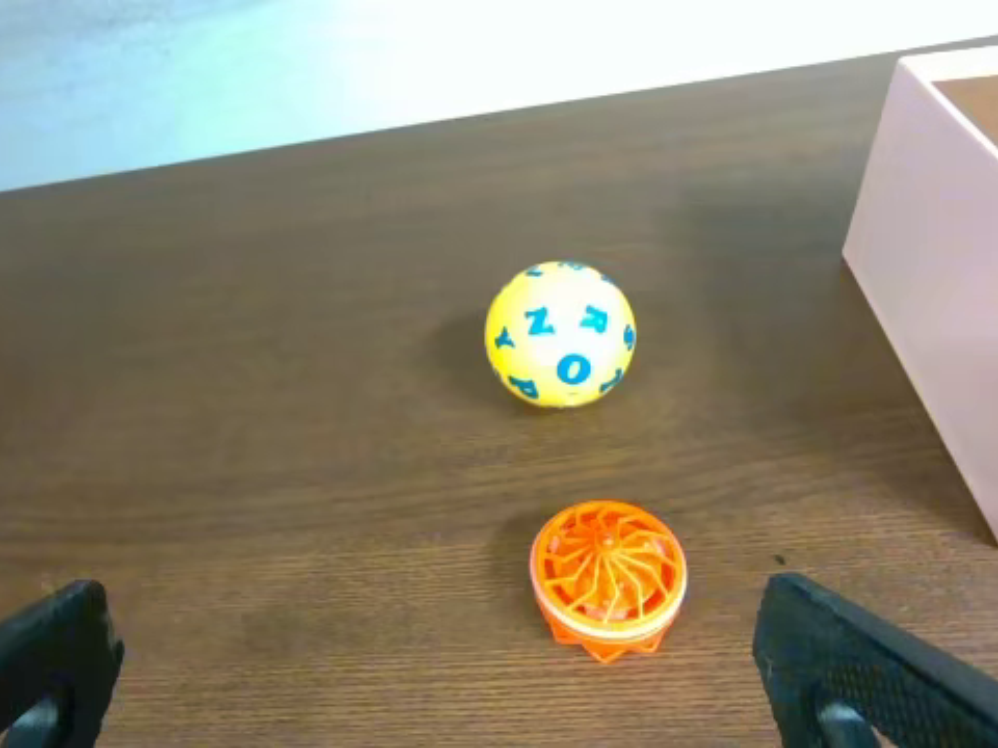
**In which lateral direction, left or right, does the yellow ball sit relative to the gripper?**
Right

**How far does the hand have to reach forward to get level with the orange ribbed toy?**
Approx. 10.4cm

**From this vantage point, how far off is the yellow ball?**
Approx. 27.4cm

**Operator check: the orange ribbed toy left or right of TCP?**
Right

